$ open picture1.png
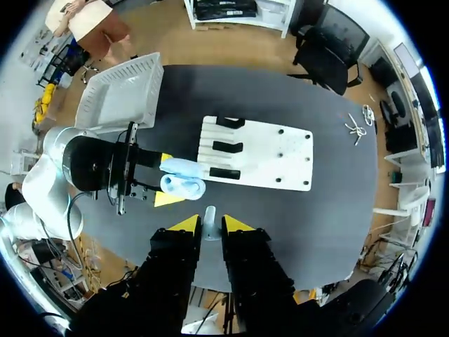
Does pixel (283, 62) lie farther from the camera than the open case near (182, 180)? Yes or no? Yes.
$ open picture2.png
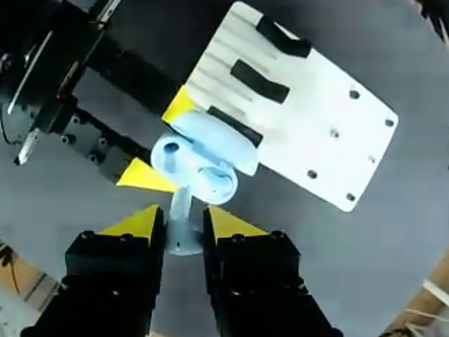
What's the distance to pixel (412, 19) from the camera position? 35.2 centimetres.
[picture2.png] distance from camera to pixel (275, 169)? 36.6 centimetres.
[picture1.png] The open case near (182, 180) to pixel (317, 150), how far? 36.9 centimetres.
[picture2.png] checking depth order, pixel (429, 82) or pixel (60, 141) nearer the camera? Pixel (60, 141).
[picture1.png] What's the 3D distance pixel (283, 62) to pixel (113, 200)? 173.6 centimetres.
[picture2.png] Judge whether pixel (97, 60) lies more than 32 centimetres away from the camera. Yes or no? No.
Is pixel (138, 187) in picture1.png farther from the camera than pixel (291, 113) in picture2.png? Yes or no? No.
